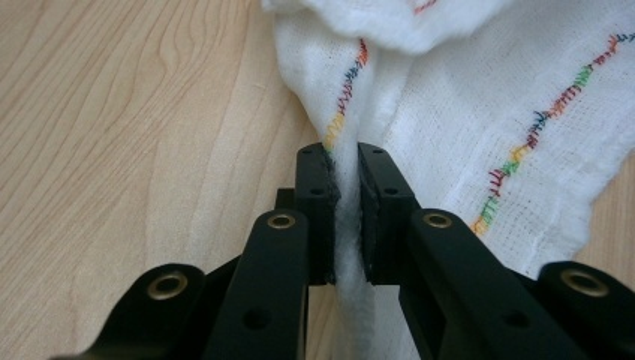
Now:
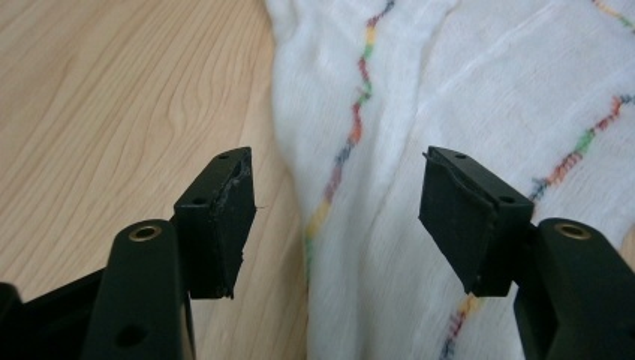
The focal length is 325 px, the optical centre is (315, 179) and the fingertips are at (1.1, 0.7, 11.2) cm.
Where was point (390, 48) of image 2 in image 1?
out of view
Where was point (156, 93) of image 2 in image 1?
[145, 32]
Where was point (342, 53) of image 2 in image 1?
out of view
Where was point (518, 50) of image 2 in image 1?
out of view
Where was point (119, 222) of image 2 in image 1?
[109, 159]
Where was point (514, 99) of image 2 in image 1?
[514, 37]
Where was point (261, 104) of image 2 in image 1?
[258, 43]
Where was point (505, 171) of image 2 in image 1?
[506, 105]
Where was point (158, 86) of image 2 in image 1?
[147, 24]
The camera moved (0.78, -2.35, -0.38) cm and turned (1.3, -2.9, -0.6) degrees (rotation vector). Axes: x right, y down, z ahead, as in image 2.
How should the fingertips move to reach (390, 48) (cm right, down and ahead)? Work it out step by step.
In image 1: out of view, so can't triangulate
Depth ≈ 16.0 cm
Right of the camera = (x - centre x) × depth / focal length = (390 - 315) × 16.0 / 325 = 3.7 cm
Down from the camera = (y - centre y) × depth / focal length = (48 - 179) × 16.0 / 325 = -6.4 cm
Offset = (right, down, depth) - fingertips = (3.7, -6.4, 16.0) - (1.1, 0.7, 11.2) = (2.6, -7.1, 4.8) cm
Between the fingers? no
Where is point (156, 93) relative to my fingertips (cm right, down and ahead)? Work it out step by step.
In image 1: (145, 32)
Lens distortion: small
With the camera's turn undone = (145, 32) rotated by (-1.3, 2.9, 0.6) degrees = (168, 43)
Disparity in y = 43 - 93 = -50 px
Pixels from centre = 43 - 179 = -136 px
Depth = (focal length × move down - pixels from centre × move ahead) / disparity = (325 × (-2.35) - (-136) × (-0.38)) / (-50) = (-763.75 - 51.68) / (-50) = -815.43 / (-50) = 16.3 cm
Right of the camera = (x - centre x) × depth / focal length = (156 - 315) × 16.3 / 325 = -8.0 cm
Down from the camera = (y - centre y) × depth / focal length = (93 - 179) × 16.3 / 325 = -4.3 cm
Offset = (right, down, depth) - fingertips = (-8.0, -4.3, 16.3) - (1.1, 0.7, 11.2) = (-9.1, -5.0, 5.1) cm
Between the fingers? no
